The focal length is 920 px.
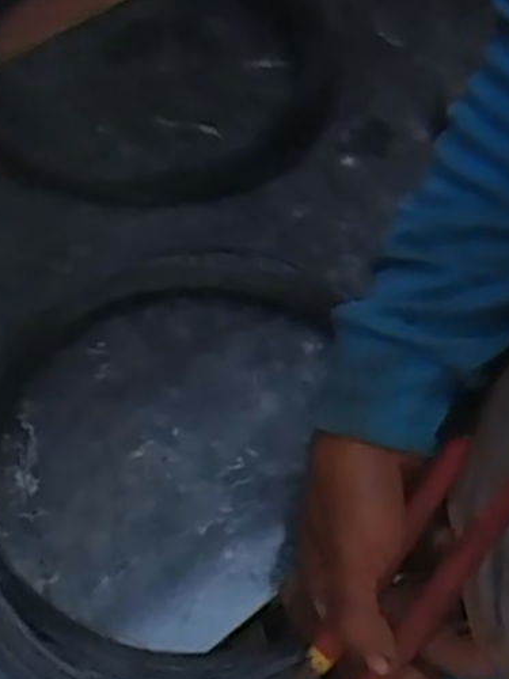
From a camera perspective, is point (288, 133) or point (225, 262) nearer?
point (225, 262)

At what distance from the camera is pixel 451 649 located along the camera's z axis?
1.474ft

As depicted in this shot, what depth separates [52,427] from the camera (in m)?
0.578

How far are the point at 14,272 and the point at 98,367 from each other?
0.094m

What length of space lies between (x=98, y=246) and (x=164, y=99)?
16.0 cm

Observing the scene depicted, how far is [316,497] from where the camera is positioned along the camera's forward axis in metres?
0.444

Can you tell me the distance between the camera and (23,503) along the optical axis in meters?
0.552

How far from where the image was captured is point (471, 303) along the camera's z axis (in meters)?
0.429

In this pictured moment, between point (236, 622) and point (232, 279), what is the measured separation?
23.1cm

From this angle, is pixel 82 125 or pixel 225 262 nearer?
pixel 225 262

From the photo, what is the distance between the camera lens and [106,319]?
0.614m

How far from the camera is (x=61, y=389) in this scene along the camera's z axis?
1.940 feet

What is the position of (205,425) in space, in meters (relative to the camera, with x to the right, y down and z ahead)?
(-0.031, 0.054, 0.587)

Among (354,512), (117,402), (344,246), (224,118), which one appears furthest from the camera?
(224,118)

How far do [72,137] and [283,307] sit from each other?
21.7cm

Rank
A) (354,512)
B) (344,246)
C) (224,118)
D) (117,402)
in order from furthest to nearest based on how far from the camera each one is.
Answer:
(224,118) > (344,246) > (117,402) > (354,512)

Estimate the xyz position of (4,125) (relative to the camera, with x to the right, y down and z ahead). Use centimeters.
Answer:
(-19.0, -16.3, 69.5)

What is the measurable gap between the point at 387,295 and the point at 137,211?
0.285 meters

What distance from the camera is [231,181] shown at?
26.77 inches

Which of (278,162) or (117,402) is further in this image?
(278,162)

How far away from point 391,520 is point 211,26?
499mm

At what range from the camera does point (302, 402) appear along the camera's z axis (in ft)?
1.924

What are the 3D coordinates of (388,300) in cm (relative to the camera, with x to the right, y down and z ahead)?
(6.3, -1.8, 43.1)
